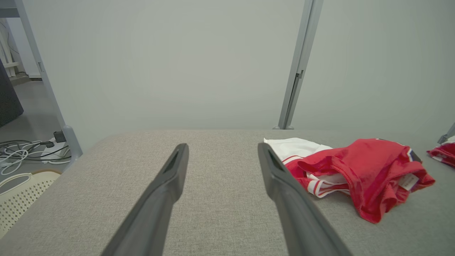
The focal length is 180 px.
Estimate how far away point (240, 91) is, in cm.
74.6
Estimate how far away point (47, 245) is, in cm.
20.8
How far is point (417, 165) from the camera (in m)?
0.245
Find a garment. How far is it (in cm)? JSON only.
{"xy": [371, 170], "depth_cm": 25.5}
